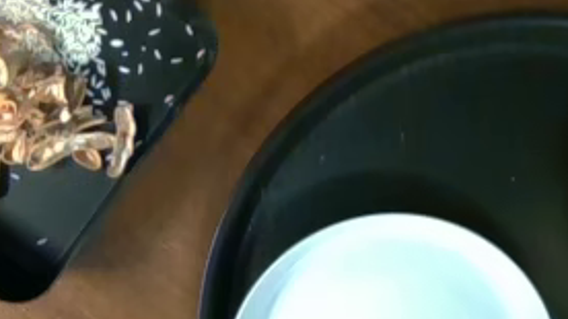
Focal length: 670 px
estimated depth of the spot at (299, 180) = 38.4 cm
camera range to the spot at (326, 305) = 38.8 cm
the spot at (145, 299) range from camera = 39.0 cm
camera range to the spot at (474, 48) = 37.8 cm
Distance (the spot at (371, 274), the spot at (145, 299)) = 13.3 cm
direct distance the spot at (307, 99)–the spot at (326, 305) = 11.9 cm
